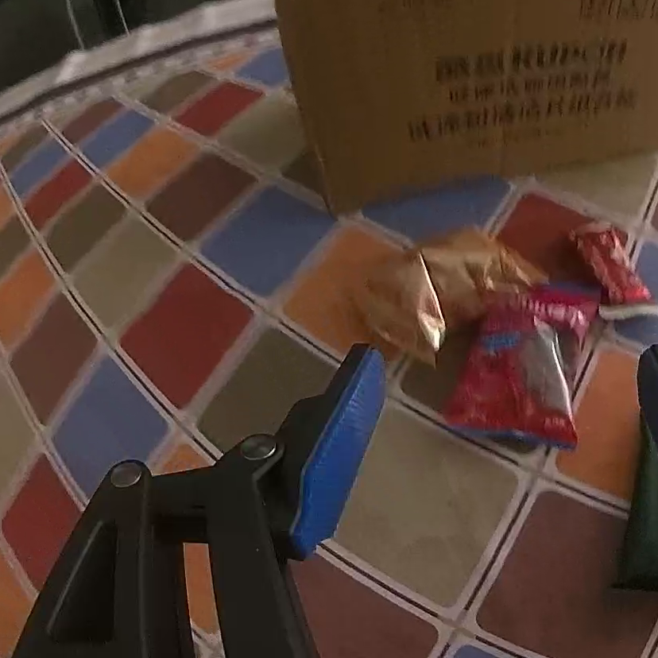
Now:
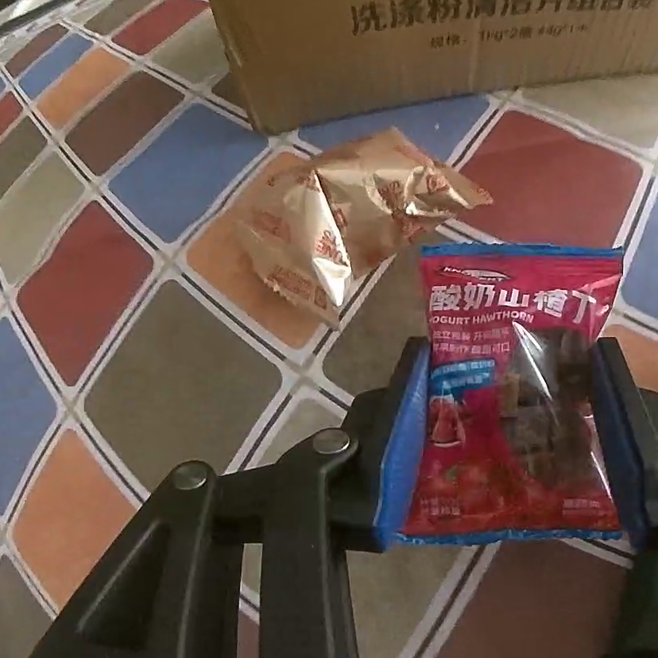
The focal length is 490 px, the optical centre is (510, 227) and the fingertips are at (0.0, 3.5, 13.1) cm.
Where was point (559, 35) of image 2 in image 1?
[562, 133]
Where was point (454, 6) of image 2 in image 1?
[483, 118]
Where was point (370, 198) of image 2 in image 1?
[461, 275]
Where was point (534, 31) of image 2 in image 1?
[543, 132]
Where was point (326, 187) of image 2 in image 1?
[429, 267]
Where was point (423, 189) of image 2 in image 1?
[498, 270]
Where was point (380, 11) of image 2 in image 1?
[429, 125]
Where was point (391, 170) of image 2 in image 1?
[475, 256]
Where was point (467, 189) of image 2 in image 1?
[529, 268]
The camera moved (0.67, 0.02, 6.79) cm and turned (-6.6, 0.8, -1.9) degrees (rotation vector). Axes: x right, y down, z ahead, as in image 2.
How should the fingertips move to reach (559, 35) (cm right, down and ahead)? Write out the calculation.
Same point in image 1: (562, 133)
Lens distortion: too large to triangulate
Depth ≈ 20.5 cm
Right of the camera ≈ 2.1 cm
Down from the camera ≈ -8.5 cm
From the fingertips = (right, down, depth) - fingertips = (2.1, -8.5, 20.5) - (0.0, 3.5, 13.1) = (2.1, -12.0, 7.4) cm
Is that point where the fingertips would close? no
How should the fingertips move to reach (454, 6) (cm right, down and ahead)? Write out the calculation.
Same point in image 1: (483, 118)
Lens distortion: too large to triangulate
Depth ≈ 17.6 cm
Right of the camera ≈ -2.2 cm
Down from the camera ≈ -8.6 cm
From the fingertips = (right, down, depth) - fingertips = (-2.2, -8.6, 17.6) - (0.0, 3.5, 13.1) = (-2.2, -12.1, 4.5) cm
Is that point where the fingertips would close? no
